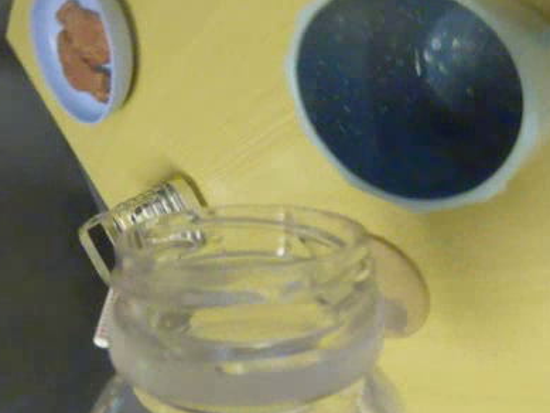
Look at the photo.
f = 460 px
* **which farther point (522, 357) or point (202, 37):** Point (202, 37).
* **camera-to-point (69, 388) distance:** 613 millimeters.
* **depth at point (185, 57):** 359 millimeters.
